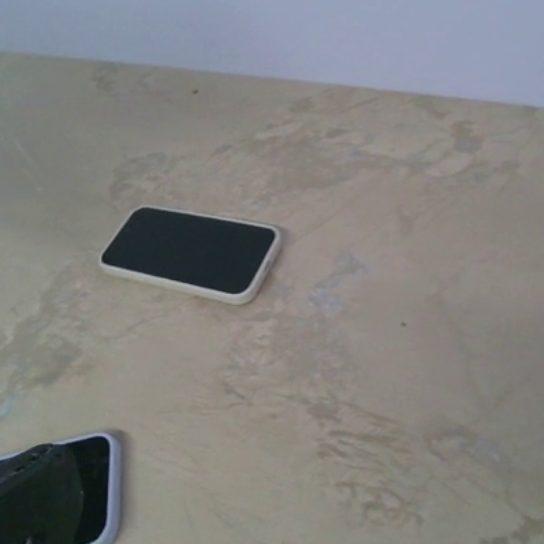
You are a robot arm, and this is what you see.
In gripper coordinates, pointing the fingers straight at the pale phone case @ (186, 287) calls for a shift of 10.7 cm to the left and 11.2 cm down.
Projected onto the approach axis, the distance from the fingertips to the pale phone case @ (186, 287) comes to 31.0 cm.
